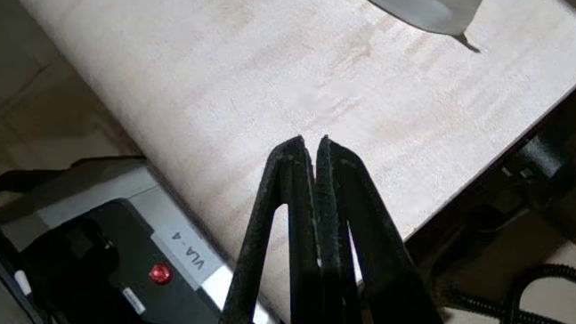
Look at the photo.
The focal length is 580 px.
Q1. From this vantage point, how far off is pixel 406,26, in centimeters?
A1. Approximately 29.4 centimeters.

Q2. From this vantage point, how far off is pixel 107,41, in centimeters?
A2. Approximately 31.4 centimeters.

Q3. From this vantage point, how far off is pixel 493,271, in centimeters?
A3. Approximately 101.7 centimeters.

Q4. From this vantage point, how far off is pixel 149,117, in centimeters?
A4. Approximately 30.0 centimeters.

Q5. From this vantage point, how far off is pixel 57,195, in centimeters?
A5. Approximately 84.7 centimeters.

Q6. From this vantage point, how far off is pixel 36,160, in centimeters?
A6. Approximately 116.4 centimeters.

